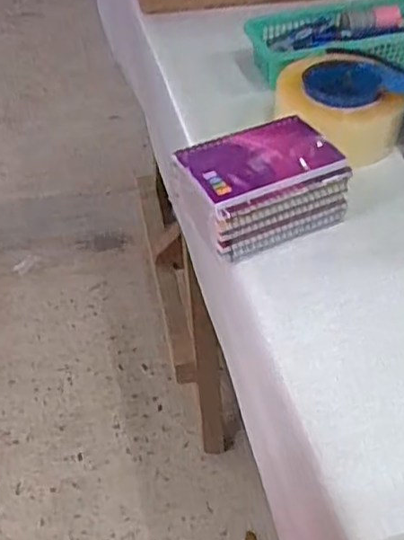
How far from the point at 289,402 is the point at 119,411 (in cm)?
90.4

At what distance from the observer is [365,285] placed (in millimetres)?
523

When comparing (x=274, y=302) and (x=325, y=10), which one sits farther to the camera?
(x=325, y=10)

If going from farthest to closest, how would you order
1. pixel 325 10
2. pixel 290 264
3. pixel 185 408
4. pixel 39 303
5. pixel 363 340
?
1. pixel 39 303
2. pixel 185 408
3. pixel 325 10
4. pixel 290 264
5. pixel 363 340

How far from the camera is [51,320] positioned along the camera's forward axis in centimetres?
143.5

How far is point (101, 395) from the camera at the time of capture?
52.07 inches

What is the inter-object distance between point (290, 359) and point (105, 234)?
1.192 m

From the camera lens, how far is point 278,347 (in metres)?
0.485

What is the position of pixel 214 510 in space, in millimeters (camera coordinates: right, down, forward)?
(23, 462, 1168)

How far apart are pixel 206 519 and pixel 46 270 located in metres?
0.748

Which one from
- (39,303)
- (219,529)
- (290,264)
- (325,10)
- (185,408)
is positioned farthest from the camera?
(39,303)

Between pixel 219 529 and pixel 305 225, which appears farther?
pixel 219 529

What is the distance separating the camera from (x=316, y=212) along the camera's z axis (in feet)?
1.797

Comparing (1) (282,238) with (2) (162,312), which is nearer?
(1) (282,238)

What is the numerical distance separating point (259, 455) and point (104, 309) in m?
1.052

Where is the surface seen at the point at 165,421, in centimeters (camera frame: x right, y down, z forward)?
(-7.5, 31.4, 127.7)

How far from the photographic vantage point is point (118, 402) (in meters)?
1.311

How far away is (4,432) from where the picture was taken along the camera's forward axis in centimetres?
125.1

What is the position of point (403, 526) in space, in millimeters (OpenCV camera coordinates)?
(127, 162, 383)

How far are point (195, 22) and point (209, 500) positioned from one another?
32.96 inches

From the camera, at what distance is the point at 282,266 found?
0.539 metres

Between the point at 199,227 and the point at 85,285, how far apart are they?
1.006 metres

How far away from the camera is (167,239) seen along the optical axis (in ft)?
4.273
